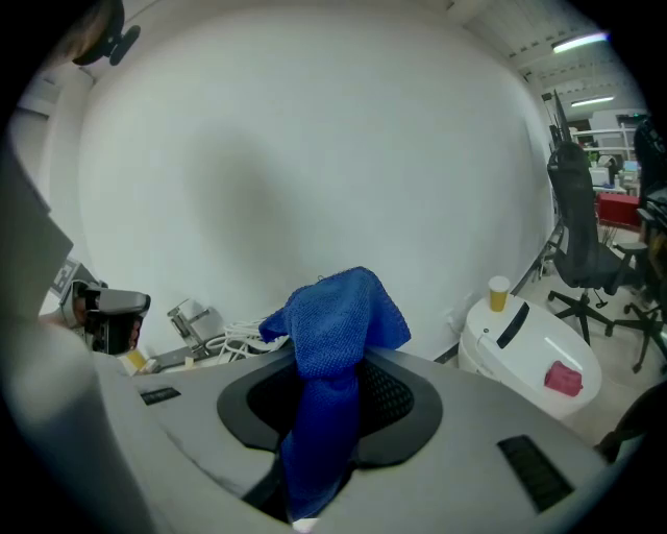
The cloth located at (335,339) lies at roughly 3.2 in from the camera.
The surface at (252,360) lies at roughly 2.9 in from the camera.
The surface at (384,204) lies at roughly 22.0 in from the camera.
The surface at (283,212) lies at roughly 20.0 in from the camera.
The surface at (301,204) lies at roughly 20.3 in from the camera.
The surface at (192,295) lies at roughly 19.3 in from the camera.
